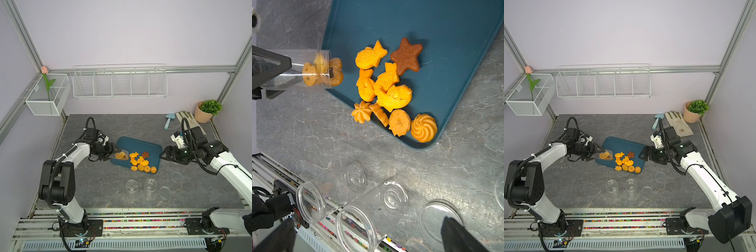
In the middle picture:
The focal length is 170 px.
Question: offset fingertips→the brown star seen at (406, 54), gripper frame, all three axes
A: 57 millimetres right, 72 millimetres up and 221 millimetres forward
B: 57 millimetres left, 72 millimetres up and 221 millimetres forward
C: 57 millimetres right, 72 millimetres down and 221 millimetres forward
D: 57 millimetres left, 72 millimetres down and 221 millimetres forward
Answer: A

